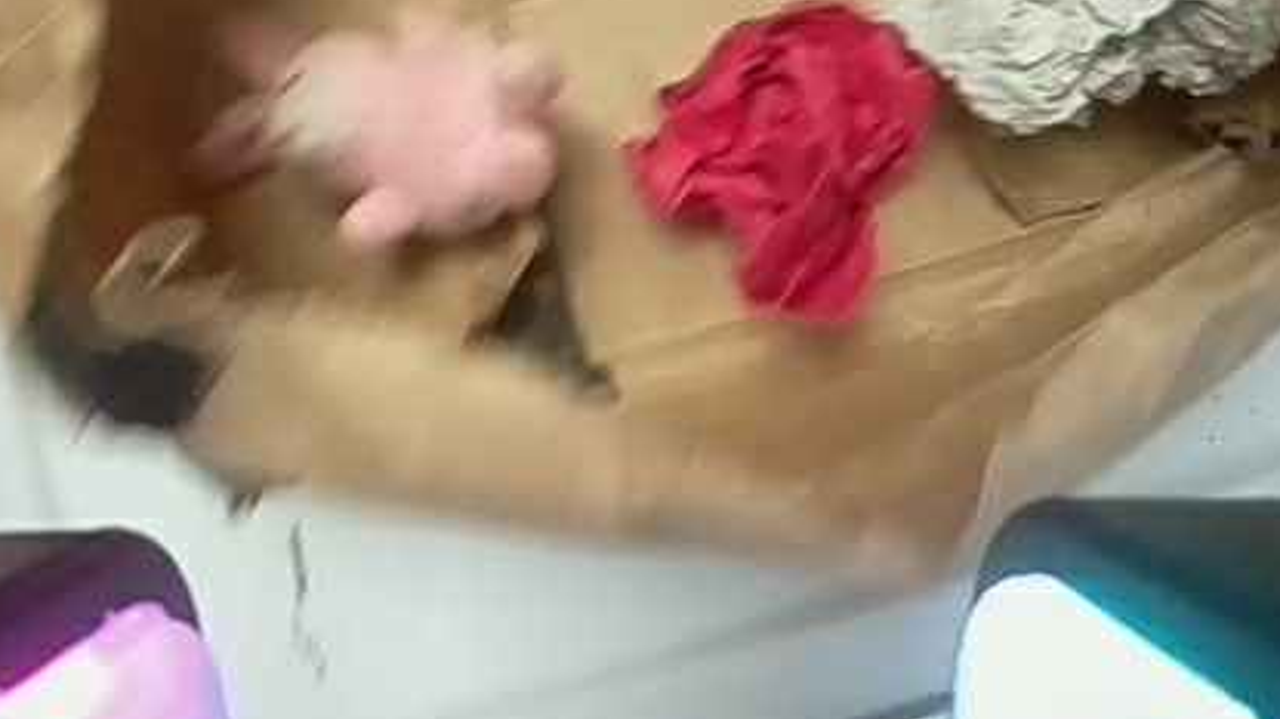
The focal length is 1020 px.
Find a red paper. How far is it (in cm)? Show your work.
Position in the image: (781, 143)
Edges: (729, 231), (905, 49)
Size in pixels = sqrt((905 - 729)^2 + (231 - 49)^2) = 253 px
True size: about 5.3 cm
Distance from the camera = focal length * true size / size in pixels = 1020 * 5.3 / 253 = 21.4 cm
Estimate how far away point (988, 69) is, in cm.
20.2
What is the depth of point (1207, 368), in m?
0.12
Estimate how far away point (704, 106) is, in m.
0.22
